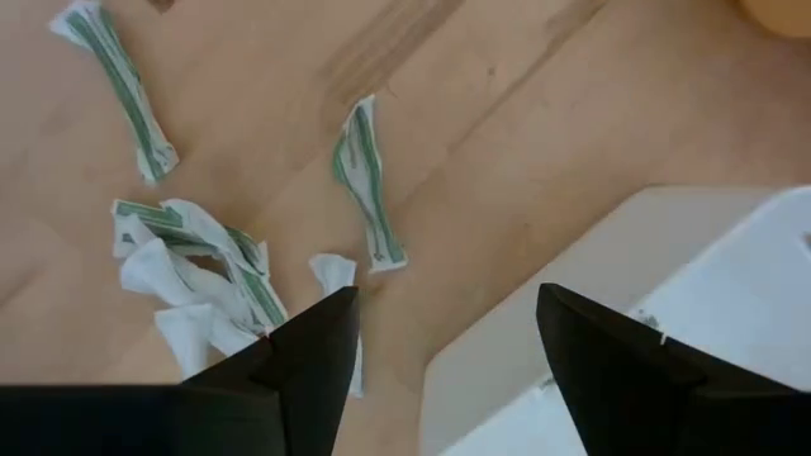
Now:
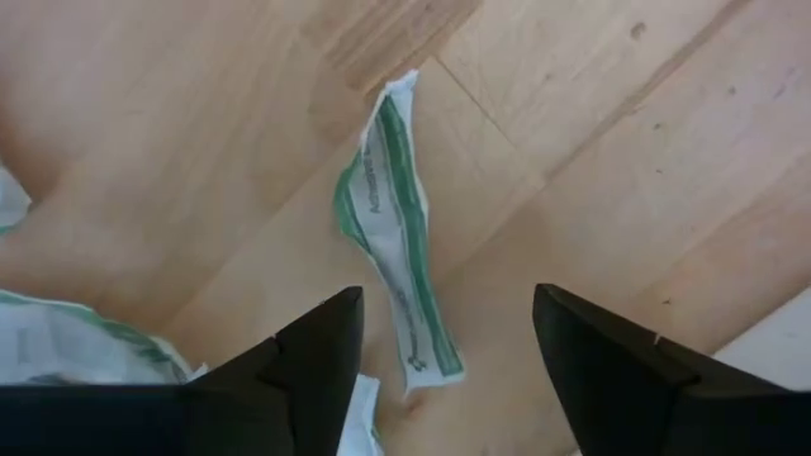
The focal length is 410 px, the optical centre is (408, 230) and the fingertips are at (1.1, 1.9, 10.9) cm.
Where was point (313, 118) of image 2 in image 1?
[320, 119]
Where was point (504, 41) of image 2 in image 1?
[420, 79]
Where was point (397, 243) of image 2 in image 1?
[366, 185]
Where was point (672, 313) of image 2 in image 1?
[532, 232]
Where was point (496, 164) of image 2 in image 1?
[420, 143]
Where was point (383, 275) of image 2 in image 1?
[358, 203]
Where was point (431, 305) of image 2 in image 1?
[384, 220]
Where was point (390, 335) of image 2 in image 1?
[363, 238]
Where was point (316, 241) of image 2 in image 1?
[322, 184]
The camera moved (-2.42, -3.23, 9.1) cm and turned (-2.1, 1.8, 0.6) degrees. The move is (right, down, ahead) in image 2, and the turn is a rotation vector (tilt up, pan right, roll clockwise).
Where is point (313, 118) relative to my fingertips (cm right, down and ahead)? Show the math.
In image 1: (320, 119)
Lens distortion: small
Corrected for the turn = (320, 119) rotated by (2.1, -1.8, -0.6) degrees = (304, 103)
Parallax in y = 103 - 118 = -15 px
Pixels from centre = 103 - 230 = -127 px
Depth = (focal length × move down - pixels from centre × move ahead) / parallax = (410 × (-3.23) - (-127) × 9.1) / (-15) = (-1324.3 - (-1155.7)) / (-15) = -168.6 / (-15) = 11.2 cm
Right of the camera = (x - centre x) × depth / focal length = (313 - 408) × 11.2 / 410 = -2.6 cm
Down from the camera = (y - centre y) × depth / focal length = (118 - 230) × 11.2 / 410 = -3.1 cm
From the fingertips = (right, down, depth) - fingertips = (-2.6, -3.1, 11.2) - (1.1, 1.9, 10.9) = (-3.7, -5.0, 0.3) cm
Between the fingers? no
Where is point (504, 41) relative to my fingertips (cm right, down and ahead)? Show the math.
In image 1: (420, 79)
Lens distortion: small
Corrected for the turn = (420, 79) rotated by (2.1, -1.8, -0.6) degrees = (406, 62)
Parallax in x = 406 - 504 = -98 px
Pixels from centre = 406 - 408 = -2 px
Depth = (focal length × move right - pixels from centre × move ahead) / parallax = (410 × (-2.42) - (-2) × 9.1) / (-98) = (-992.2 - (-18.2)) / (-98) = -974 / (-98) = 9.9 cm
Right of the camera = (x - centre x) × depth / focal length = (504 - 408) × 9.9 / 410 = 2.3 cm
Down from the camera = (y - centre y) × depth / focal length = (41 - 230) × 9.9 / 410 = -4.6 cm
From the fingertips = (right, down, depth) - fingertips = (2.3, -4.6, 9.9) - (1.1, 1.9, 10.9) = (1.2, -6.5, -1.0) cm
Between the fingers? no
